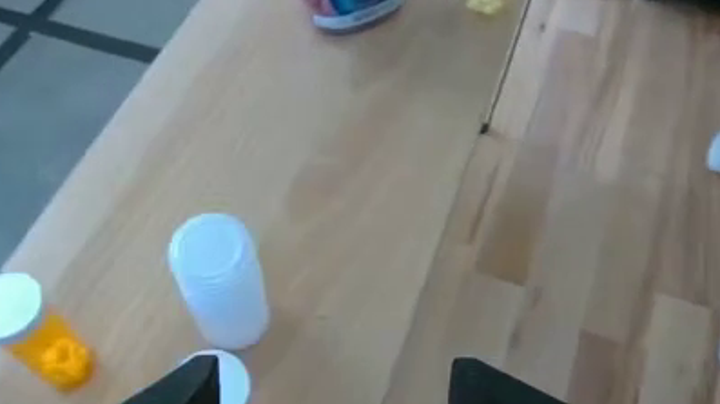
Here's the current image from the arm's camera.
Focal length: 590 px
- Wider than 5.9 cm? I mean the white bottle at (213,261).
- No.
